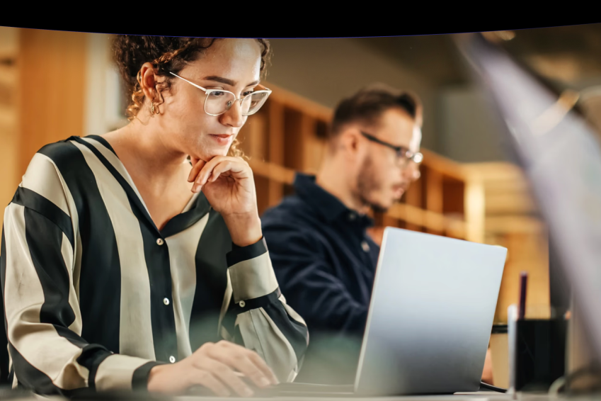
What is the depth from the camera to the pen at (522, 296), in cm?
129.1
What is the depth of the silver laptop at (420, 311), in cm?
129.3
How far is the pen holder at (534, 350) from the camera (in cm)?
128.5
